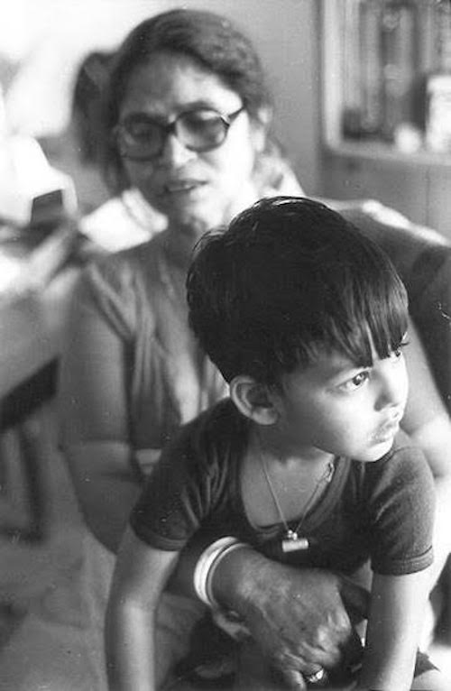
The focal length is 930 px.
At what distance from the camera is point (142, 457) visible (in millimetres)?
722

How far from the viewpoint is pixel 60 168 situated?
0.72 meters

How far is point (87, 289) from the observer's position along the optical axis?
74 centimetres

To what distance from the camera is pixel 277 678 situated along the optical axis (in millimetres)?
690

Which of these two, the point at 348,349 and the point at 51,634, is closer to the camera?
the point at 348,349

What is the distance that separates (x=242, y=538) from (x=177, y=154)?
11.0 inches

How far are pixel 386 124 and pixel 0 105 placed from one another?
341 mm

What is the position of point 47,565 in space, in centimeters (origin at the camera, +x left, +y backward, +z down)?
(15, -78, 18)

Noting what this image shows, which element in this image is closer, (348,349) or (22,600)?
(348,349)

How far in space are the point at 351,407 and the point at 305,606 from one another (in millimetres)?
171

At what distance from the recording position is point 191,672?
0.73 metres

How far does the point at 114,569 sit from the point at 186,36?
396 millimetres

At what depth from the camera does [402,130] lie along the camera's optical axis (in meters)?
0.84

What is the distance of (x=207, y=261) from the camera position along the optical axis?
61 centimetres

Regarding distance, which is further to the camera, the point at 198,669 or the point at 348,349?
the point at 198,669

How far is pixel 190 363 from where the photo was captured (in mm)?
698

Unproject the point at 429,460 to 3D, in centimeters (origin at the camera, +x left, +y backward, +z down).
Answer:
(-15, -67, 8)

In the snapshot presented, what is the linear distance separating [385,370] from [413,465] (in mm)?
91

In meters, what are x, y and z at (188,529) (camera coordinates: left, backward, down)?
(0.03, -0.67, 0.13)

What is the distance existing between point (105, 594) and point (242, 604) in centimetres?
11

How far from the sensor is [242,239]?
0.59 m
